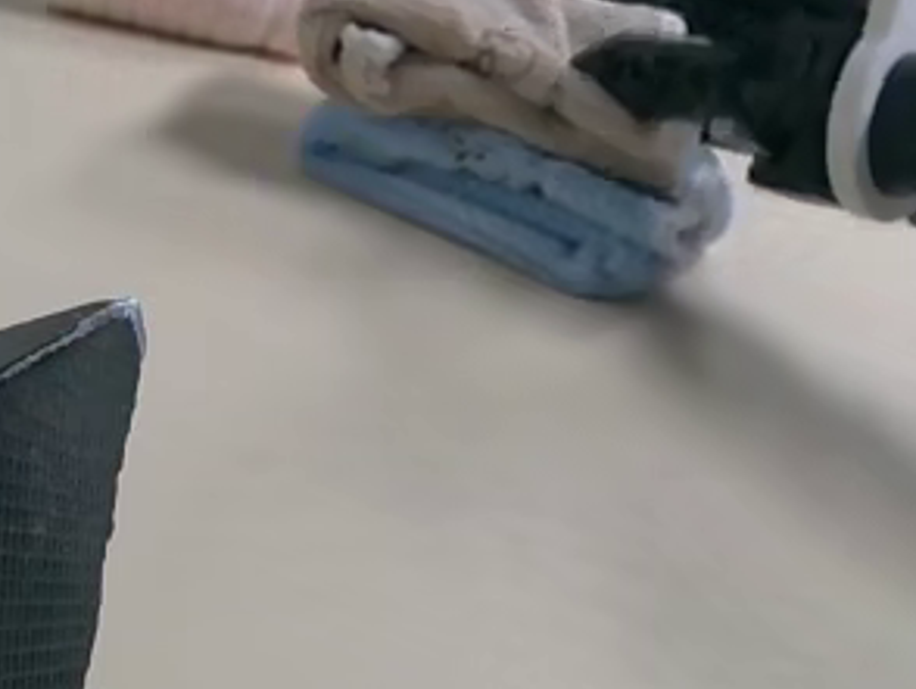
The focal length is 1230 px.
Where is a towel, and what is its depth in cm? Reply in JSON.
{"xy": [584, 232], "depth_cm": 42.4}
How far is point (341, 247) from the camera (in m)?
0.404
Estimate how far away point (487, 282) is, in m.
0.408
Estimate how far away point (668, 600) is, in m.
0.257
